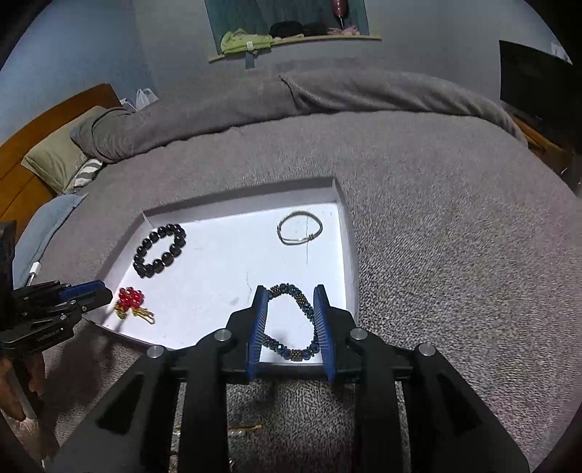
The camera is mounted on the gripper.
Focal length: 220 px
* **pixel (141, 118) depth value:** 32.1 in
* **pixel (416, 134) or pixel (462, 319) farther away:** pixel (416, 134)
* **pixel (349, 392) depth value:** 4.6 in
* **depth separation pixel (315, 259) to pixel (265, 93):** 13.8 in
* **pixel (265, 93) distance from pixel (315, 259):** 22.6 in
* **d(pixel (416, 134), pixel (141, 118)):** 45.3 in
